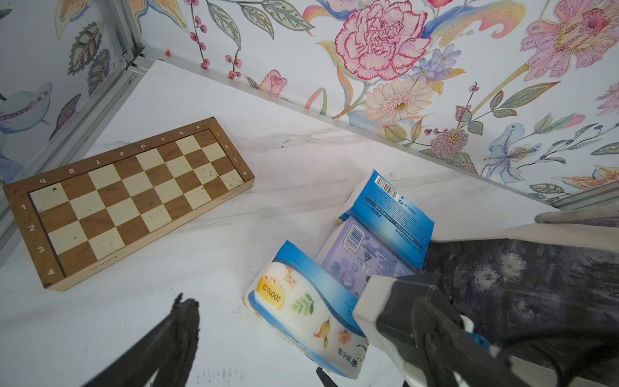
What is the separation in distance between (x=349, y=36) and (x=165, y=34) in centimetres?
34.2

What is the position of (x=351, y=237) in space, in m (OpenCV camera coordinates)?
(0.064, 0.065, 0.310)

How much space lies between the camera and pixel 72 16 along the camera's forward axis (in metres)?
0.32

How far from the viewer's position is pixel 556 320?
22.4cm

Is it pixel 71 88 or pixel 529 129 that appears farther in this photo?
pixel 529 129

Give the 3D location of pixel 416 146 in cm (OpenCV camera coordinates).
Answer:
(28.6, -10.3, 56.8)

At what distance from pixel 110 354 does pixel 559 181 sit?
1.01 m

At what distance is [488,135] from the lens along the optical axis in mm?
525

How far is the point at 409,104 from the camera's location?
476 millimetres

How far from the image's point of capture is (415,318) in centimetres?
9.4

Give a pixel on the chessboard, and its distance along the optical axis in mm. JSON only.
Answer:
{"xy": [134, 187], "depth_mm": 270}

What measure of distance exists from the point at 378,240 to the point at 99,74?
1.804 ft

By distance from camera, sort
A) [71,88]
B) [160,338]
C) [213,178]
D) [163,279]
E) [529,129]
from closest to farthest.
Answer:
[160,338] < [163,279] < [213,178] < [71,88] < [529,129]

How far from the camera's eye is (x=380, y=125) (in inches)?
20.74

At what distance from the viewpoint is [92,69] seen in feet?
1.22

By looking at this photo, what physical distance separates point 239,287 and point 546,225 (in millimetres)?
424

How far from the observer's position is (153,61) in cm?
41.0

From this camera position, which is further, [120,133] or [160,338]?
[120,133]
